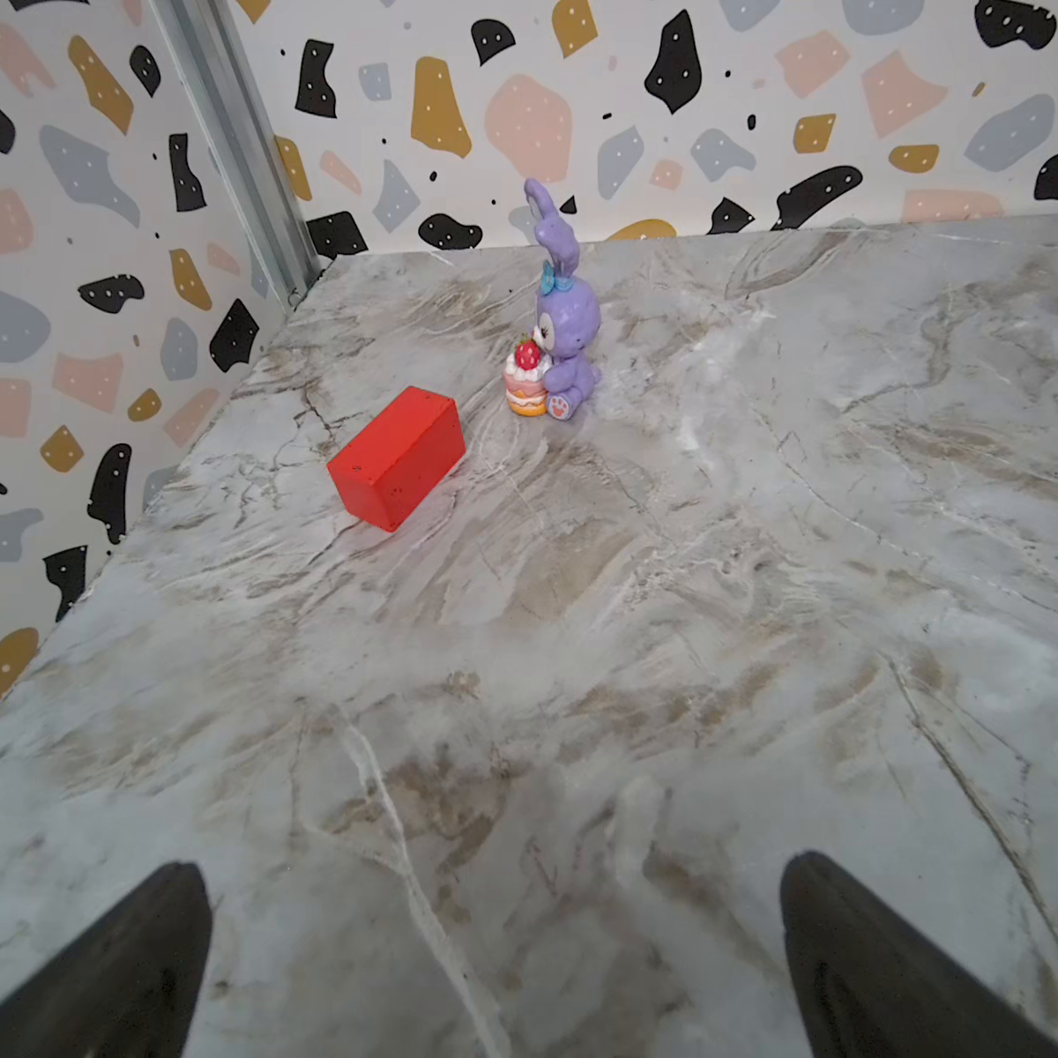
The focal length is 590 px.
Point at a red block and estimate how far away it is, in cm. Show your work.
Location: (406, 450)
Opposite edges: (348, 510), (454, 403)
Size in pixels = √((454 - 348)² + (510 - 403)²) = 151 px
True size ≈ 6.4 cm
Depth = focal length · true size / size in pixels = 590 · 6.4 / 151 = 25.0 cm
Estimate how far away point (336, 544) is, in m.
0.258
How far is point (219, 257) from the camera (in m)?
0.414
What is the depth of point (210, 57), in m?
0.368
